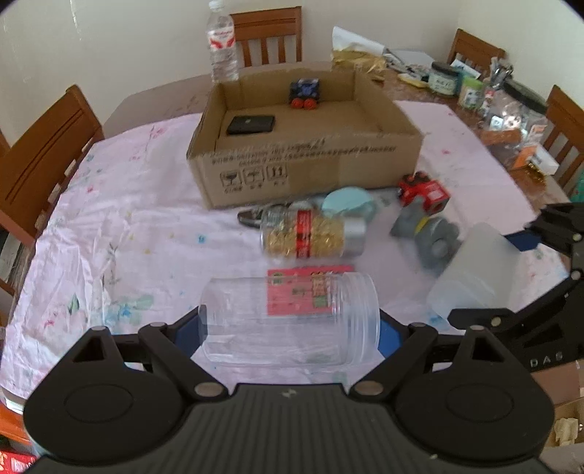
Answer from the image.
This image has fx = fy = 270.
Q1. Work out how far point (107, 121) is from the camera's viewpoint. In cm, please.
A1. 51.9 cm.

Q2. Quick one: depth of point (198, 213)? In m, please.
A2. 0.297 m.

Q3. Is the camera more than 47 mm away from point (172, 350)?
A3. Yes.

